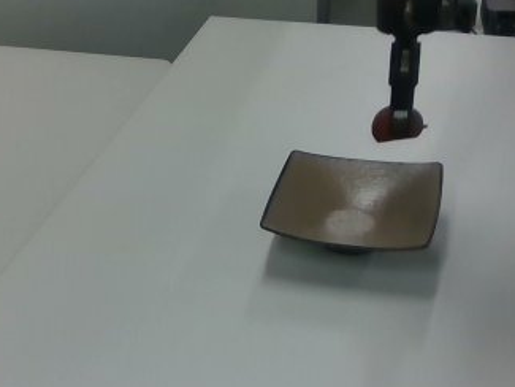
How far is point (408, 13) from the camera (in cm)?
111.4
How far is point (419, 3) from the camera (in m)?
1.107
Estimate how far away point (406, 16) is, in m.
1.116
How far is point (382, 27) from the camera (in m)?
1.142
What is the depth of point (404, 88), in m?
1.137
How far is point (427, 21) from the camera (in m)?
1.120
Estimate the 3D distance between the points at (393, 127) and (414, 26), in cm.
13.2
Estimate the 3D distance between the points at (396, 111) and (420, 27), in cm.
10.7
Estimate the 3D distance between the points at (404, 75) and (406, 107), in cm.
5.0
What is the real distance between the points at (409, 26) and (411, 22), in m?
0.004
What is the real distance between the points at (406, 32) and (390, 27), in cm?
1.9
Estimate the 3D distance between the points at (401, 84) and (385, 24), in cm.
7.3
